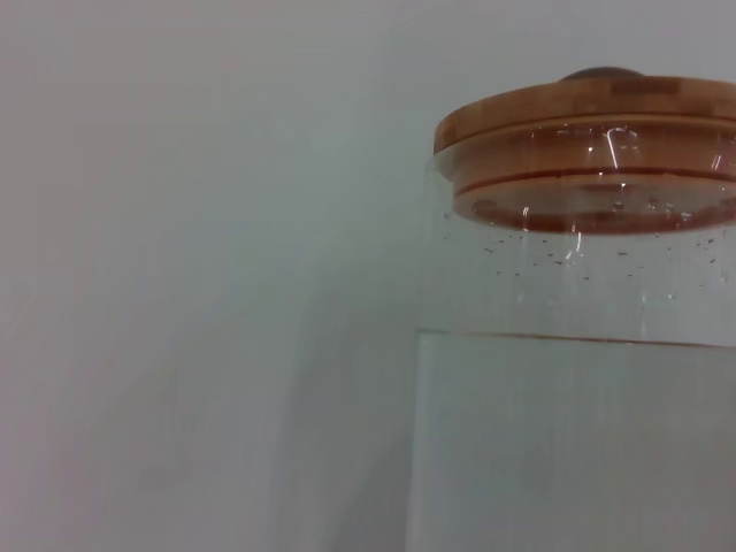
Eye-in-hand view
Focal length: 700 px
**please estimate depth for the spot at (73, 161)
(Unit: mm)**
379

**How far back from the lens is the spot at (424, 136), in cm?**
37.9

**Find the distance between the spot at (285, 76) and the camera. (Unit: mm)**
383

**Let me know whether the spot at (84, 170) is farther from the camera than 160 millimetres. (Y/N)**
Y

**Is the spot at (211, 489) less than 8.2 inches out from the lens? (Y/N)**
N

